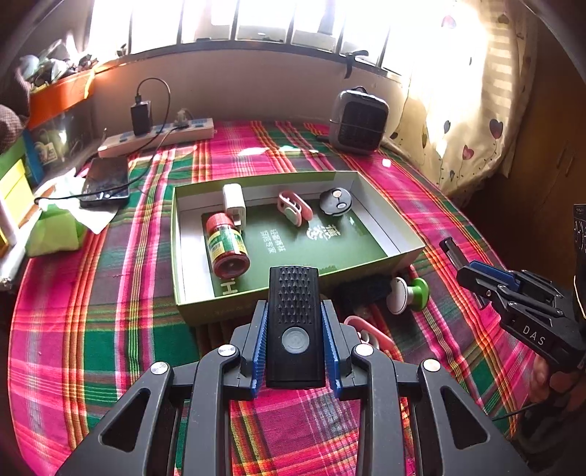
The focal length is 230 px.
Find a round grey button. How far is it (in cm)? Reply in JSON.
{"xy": [296, 339], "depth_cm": 10.0}
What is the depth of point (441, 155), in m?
0.522
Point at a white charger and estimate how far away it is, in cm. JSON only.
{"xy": [234, 207], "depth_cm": 20.8}
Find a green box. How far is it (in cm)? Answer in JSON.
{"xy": [371, 240], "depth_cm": 25.7}
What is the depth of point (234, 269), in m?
0.182
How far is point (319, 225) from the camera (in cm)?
25.9
